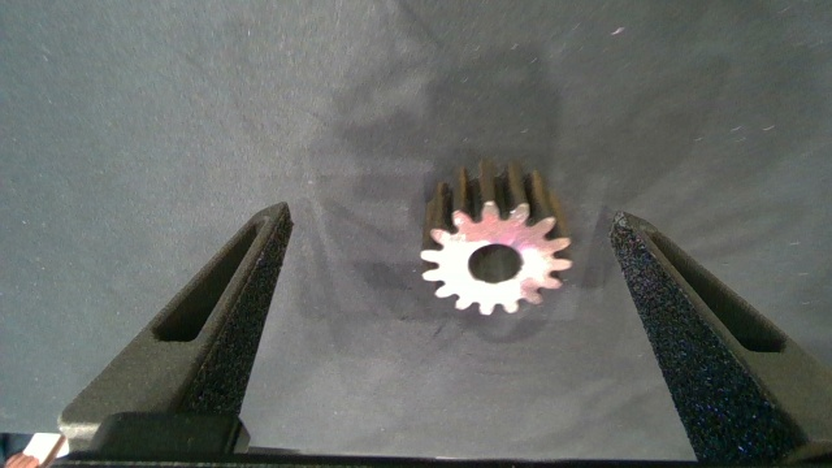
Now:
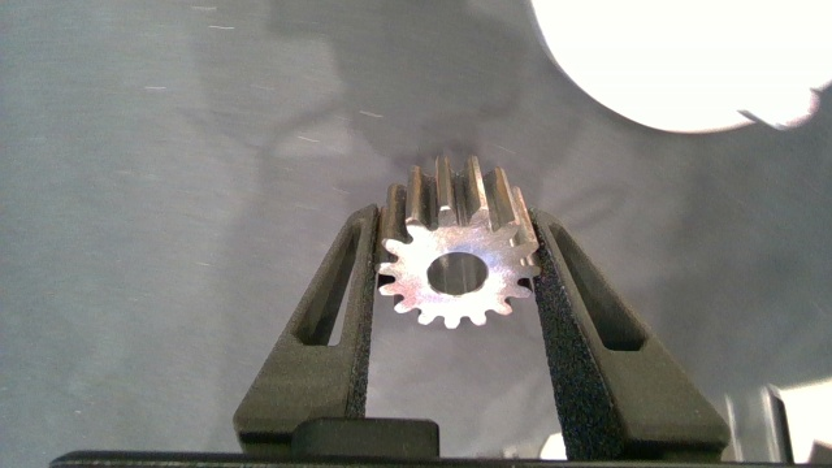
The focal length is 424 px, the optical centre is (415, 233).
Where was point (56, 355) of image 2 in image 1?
[104, 247]
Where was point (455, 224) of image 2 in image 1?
moved
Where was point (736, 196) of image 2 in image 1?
out of view
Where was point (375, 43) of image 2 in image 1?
out of view
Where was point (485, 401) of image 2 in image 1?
[562, 415]
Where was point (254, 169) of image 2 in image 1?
[413, 75]
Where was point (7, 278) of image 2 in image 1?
[67, 142]
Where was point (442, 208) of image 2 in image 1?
moved
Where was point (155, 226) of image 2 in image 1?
[261, 121]
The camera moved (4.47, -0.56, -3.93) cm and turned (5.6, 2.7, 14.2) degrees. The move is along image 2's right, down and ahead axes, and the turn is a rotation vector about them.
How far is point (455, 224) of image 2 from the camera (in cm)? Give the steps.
Match in image 1: it moved, so can't triangulate
Estimated depth ≈ 9.8 cm
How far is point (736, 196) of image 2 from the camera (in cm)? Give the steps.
Match in image 1: out of view, so can't triangulate
Estimated depth ≈ 18.5 cm
